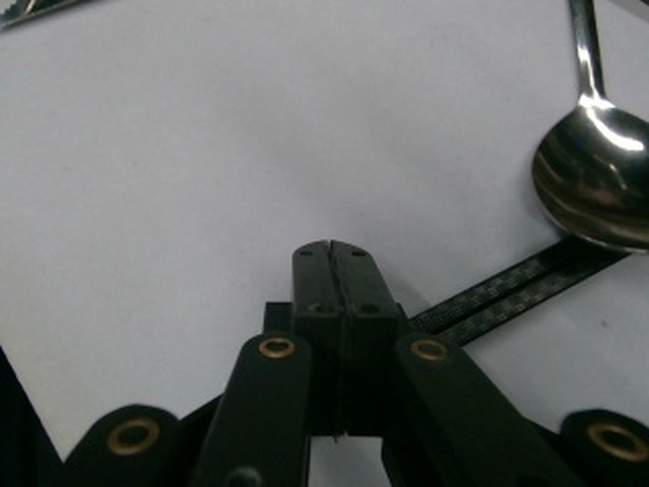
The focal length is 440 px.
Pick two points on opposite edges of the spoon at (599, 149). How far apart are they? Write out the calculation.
Real span ≈ 3.2 cm
Endpoints: (538, 193), (643, 119)
Span in the image = √((643 - 538)² + (193 - 119)²) = 128 px
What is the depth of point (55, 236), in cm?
12.9
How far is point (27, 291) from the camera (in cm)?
12.4
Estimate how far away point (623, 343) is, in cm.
9.9
